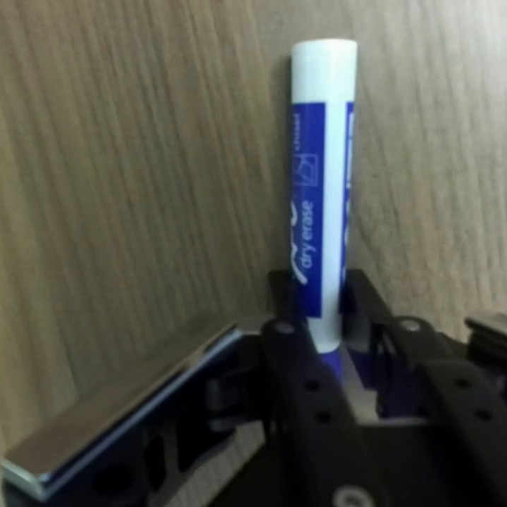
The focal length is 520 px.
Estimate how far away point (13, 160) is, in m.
0.185
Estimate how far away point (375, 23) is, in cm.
15.7
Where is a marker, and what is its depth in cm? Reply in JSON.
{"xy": [324, 58], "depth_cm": 14.5}
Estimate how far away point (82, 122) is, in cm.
17.8
